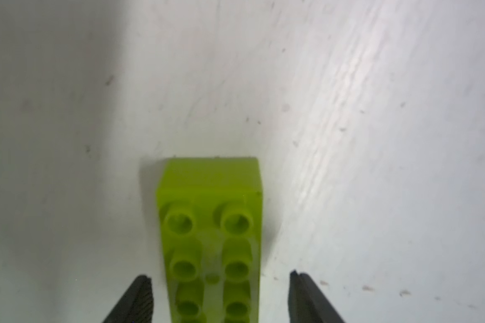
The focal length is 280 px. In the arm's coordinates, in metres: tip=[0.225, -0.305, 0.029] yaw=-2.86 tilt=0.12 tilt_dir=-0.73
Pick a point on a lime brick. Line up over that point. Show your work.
Lime brick: pixel (211, 256)
Going straight down, the gripper lands at: (224, 289)
Error right in the picture ≈ -0.004 m
Error up in the picture ≈ 0.015 m
Picture right, in the arm's axes = (cos(yaw), sin(yaw)) = (cos(-2.86), sin(-2.86)) = (-0.961, -0.278)
Picture up, in the arm's axes = (-sin(yaw), cos(yaw)) = (0.278, -0.961)
Move = error right * picture right + error up * picture up = -0.004 * (-0.961, -0.278) + 0.015 * (0.278, -0.961) = (0.008, -0.013) m
Goal = tip + move = (0.225, -0.305) + (0.008, -0.013) = (0.233, -0.318) m
Distance to move = sqrt(0.008^2 + (-0.013)^2) = 0.015 m
Lined up to begin with (within 0.02 m)? 0.015 < 0.02, so yes
